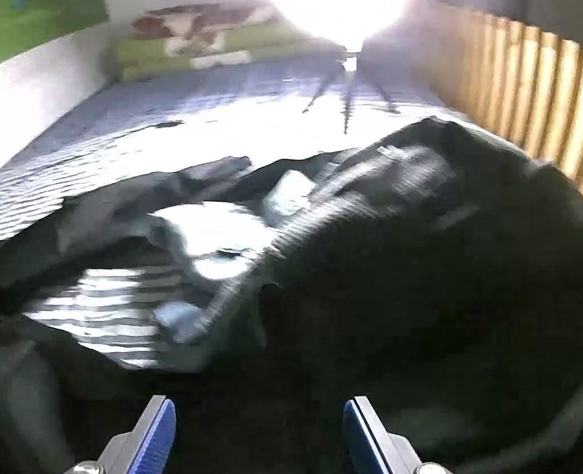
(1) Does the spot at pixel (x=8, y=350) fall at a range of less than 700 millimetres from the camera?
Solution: yes
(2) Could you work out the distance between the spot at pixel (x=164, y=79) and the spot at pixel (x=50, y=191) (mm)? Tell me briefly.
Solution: I'd say 905 millimetres.
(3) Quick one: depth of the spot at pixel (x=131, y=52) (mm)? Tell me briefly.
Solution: Depth: 1331 millimetres.
